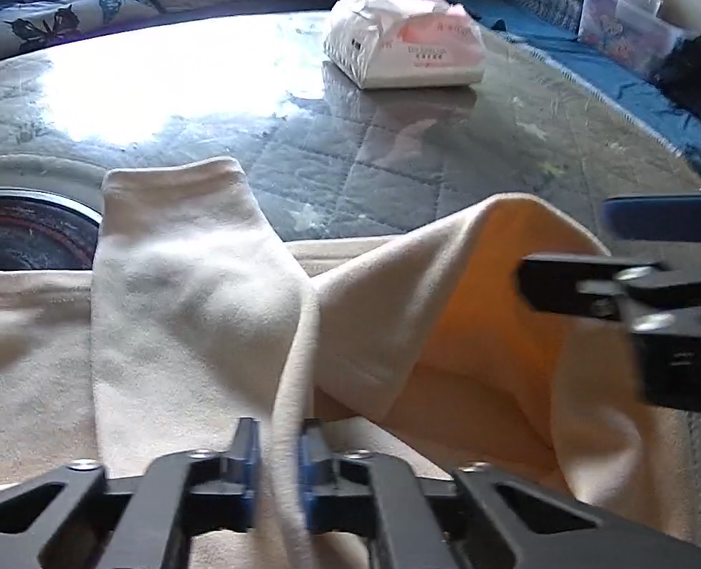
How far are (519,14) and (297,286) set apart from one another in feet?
7.026

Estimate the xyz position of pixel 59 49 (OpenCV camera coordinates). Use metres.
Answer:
(-0.261, -0.222, 0.407)

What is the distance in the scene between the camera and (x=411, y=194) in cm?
30.9

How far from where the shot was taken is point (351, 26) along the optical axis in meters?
0.393

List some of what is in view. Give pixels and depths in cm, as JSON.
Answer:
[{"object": "shiny quilted tabletop", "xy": [455, 155], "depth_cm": 35.2}]

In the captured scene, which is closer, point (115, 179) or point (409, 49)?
point (115, 179)

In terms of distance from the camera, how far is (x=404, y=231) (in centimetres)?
28.4

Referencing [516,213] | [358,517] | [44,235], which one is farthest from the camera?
[44,235]

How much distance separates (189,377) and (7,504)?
4.67 inches

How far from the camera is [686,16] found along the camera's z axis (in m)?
1.572

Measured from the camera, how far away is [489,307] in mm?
188

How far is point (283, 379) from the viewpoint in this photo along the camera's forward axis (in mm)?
164

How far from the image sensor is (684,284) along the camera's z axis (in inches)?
4.37

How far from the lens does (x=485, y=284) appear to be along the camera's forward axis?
0.185 meters

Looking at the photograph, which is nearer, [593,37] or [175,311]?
[175,311]

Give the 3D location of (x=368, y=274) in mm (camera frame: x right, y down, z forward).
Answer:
(6, -4, 187)

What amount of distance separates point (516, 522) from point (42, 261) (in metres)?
0.240

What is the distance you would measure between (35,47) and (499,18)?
157.3cm
